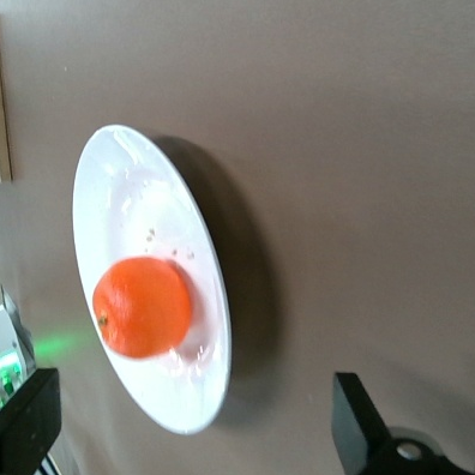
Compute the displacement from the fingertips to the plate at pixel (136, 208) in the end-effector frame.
left: 6.3 cm, up: 3.9 cm, forward: 21.3 cm
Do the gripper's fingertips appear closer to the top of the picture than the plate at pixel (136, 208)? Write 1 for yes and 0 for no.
0
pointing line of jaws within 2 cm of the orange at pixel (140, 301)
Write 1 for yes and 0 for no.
0
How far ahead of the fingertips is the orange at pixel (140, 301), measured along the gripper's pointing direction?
14.2 cm
